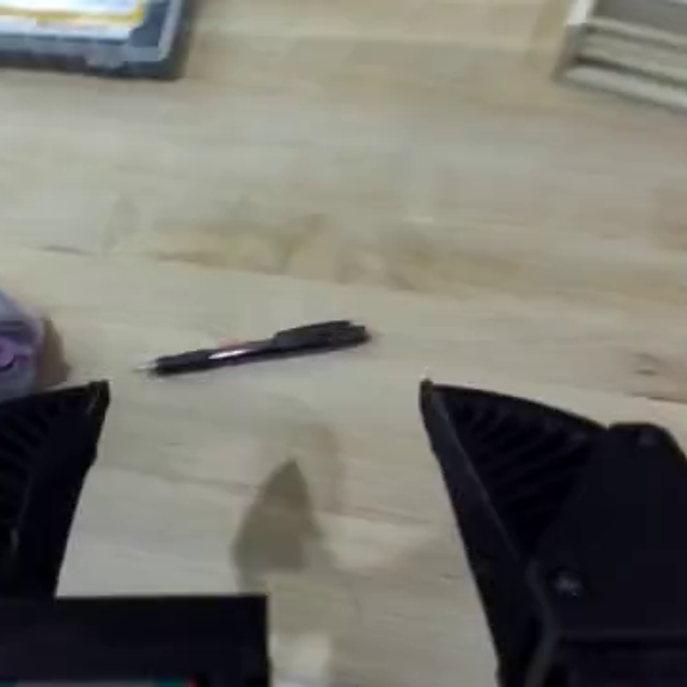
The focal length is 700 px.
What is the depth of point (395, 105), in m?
0.463
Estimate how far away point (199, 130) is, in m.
0.478
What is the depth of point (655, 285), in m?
0.401
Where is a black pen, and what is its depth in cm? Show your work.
Position in the image: (336, 334)
Edges: (145, 365), (367, 330)
Size in the image = √((367 - 145)² + (365 - 330)²) = 225 px
True size ≈ 13.5 cm
Distance = focal length · true size / size in the image = 700 · 13.5 / 225 = 42.0 cm
